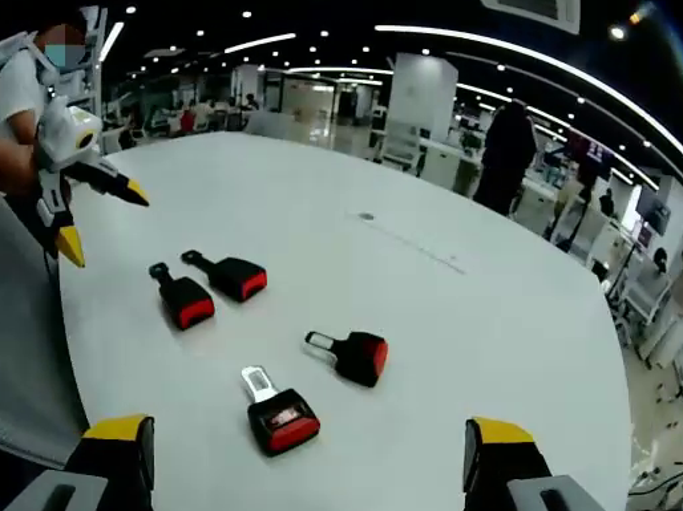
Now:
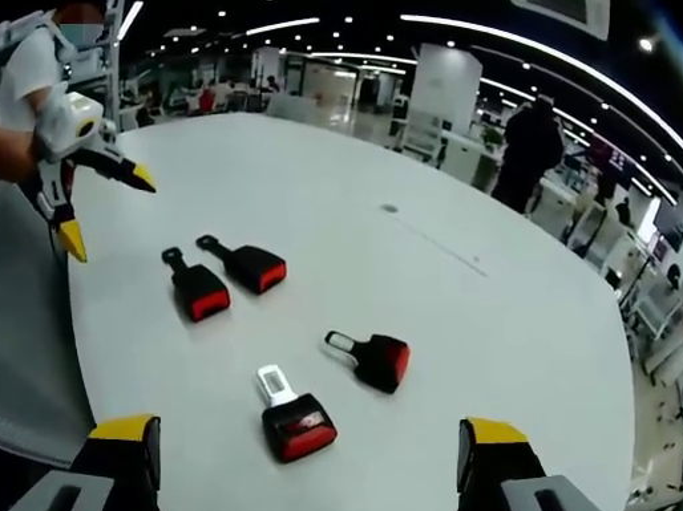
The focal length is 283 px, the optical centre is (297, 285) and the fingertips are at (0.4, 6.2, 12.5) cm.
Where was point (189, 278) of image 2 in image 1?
[175, 289]
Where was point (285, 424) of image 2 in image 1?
[269, 418]
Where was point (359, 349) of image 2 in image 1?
[338, 347]
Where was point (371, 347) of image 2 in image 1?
[349, 343]
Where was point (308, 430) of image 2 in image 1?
[293, 423]
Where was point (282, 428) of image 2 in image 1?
[267, 422]
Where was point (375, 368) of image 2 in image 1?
[354, 363]
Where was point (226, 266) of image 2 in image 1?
[210, 277]
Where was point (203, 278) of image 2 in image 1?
[189, 289]
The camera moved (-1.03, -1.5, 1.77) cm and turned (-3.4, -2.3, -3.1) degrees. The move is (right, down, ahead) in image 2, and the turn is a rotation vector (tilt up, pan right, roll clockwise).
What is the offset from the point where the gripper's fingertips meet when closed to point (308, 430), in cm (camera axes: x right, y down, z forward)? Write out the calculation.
In image 1: (293, 423)
Lens distortion: too large to triangulate
Estimated depth ≈ 20.0 cm
Right of the camera ≈ 0.9 cm
Down from the camera ≈ 11.3 cm
From the fingertips = (right, down, depth) - fingertips = (0.9, 11.3, 20.0) - (0.4, 6.2, 12.5) = (0.5, 5.1, 7.5) cm
Between the fingers? no
